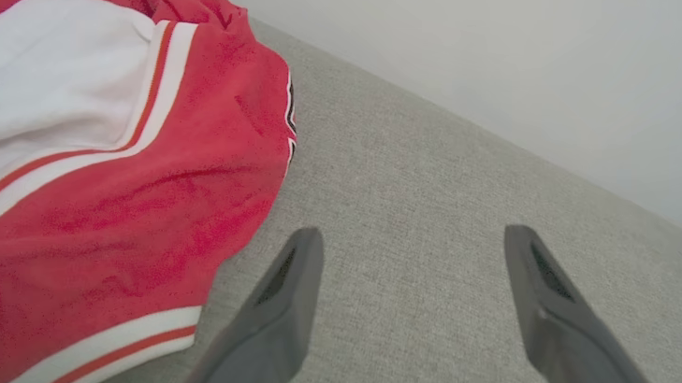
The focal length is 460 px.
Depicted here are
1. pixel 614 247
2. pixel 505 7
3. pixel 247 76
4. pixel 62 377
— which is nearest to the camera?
pixel 62 377

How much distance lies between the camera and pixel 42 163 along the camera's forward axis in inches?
7.30

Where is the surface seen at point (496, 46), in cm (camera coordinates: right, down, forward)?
(19.5, -18.6, 55.7)

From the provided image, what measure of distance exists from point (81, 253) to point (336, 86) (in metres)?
0.26

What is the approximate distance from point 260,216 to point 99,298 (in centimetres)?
8.0

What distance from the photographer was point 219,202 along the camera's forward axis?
214 mm

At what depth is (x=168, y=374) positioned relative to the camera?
184 mm

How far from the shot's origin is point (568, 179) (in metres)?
0.42

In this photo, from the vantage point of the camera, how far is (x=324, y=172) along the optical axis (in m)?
0.29

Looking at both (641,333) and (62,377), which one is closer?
(62,377)

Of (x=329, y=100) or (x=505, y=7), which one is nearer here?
(x=329, y=100)

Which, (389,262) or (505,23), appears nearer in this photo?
(389,262)

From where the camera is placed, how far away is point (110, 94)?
0.22 m

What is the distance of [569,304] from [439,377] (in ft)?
0.50

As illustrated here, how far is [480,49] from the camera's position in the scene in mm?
565

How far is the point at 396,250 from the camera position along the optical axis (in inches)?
10.24

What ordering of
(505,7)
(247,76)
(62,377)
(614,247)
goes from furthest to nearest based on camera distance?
(505,7)
(614,247)
(247,76)
(62,377)

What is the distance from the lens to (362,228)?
26.5 centimetres

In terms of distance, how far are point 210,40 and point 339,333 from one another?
0.16 metres

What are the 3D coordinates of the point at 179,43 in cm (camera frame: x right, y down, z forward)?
(-7.7, -7.2, 23.4)

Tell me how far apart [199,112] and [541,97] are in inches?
19.55

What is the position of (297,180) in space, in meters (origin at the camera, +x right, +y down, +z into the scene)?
(-0.025, -0.007, 0.277)

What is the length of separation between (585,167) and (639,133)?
8.8 centimetres
